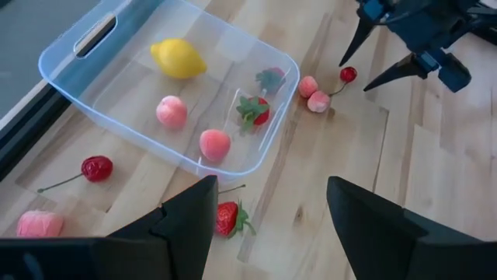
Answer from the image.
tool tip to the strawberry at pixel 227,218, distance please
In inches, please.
5.3
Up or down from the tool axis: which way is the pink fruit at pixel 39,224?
down
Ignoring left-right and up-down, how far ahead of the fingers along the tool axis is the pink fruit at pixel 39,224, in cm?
6.9
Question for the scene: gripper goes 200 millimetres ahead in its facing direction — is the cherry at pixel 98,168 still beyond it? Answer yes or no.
No.
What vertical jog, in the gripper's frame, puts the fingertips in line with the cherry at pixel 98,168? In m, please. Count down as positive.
0.045
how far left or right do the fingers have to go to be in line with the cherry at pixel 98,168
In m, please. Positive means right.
-0.151
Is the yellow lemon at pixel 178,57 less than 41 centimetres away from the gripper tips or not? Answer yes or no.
Yes.
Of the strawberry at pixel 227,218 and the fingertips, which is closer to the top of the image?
The fingertips.
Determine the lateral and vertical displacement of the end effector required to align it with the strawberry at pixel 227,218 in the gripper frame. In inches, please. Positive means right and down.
[-1.2, 3.5]
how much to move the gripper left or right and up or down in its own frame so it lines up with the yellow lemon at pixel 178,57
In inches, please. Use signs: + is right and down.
[-3.5, -1.9]
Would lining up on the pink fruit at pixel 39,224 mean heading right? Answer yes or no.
No.
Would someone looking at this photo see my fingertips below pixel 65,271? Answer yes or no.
No.
